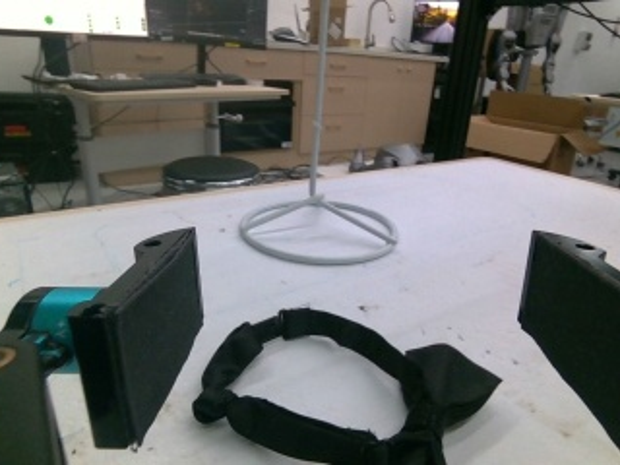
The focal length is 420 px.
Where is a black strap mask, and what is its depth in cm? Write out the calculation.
Position in the image: (446, 384)
Opposite edges: (211, 358), (454, 424)
Apparent span = √((454 - 211)² + (424 - 358)²) = 252 px
Actual span ≈ 10.9 cm
Distance = focal length · actual span / apparent span = 420 · 10.9 / 252 = 18.2 cm
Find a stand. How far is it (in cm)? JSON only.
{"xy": [283, 256], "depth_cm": 31.6}
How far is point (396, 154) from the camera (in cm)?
258.4
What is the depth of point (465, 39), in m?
1.448
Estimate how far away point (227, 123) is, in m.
2.613
